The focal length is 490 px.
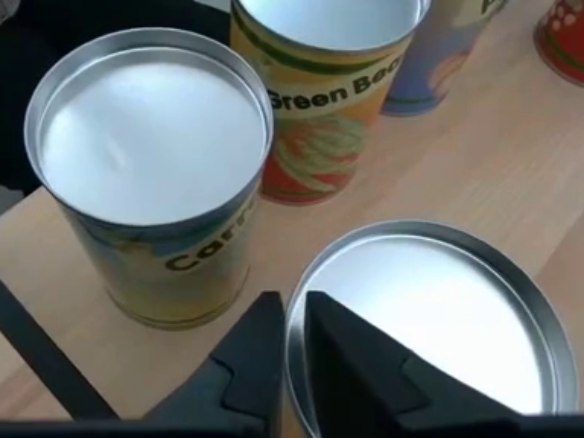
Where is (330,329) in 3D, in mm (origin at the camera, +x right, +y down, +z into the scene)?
(7, 19, 85)

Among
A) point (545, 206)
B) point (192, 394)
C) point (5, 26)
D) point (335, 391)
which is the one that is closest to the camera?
point (192, 394)

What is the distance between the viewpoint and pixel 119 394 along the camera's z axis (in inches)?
7.22

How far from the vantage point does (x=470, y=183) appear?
0.25 metres

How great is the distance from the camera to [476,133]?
0.882 feet

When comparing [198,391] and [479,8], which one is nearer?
[198,391]

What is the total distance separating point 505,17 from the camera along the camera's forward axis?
0.32 m

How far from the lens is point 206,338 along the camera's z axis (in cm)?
19.8

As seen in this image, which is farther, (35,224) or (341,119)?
(35,224)

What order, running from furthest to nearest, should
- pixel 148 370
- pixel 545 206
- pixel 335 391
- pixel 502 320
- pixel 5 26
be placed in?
pixel 5 26
pixel 545 206
pixel 148 370
pixel 502 320
pixel 335 391

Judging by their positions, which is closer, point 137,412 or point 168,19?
point 137,412

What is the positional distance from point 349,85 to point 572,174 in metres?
0.16

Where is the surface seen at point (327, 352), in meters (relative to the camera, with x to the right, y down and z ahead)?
(0.006, 0.023, 0.087)

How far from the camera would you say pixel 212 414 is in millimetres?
56

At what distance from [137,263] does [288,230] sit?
0.10 metres

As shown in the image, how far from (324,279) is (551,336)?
0.06 meters

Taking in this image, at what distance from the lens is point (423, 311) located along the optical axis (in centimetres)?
12.6

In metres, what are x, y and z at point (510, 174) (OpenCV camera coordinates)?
(0.109, -0.022, 0.259)

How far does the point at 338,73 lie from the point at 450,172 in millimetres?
116

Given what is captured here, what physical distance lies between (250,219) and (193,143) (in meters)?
0.03

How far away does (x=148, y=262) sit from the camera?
0.447 feet

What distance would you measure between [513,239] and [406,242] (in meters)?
0.13

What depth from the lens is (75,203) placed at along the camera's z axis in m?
0.12
